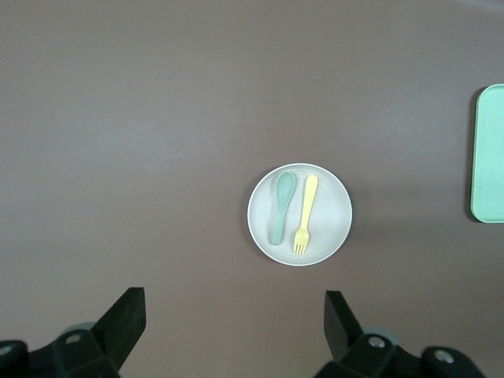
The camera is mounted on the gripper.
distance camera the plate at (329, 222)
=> 60.4cm.
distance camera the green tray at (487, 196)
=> 59.9cm.
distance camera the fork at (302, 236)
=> 59.9cm.
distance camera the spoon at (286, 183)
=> 58.8cm.
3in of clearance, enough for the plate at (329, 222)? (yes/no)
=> No
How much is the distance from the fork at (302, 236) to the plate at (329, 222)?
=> That's roughly 6.2cm.
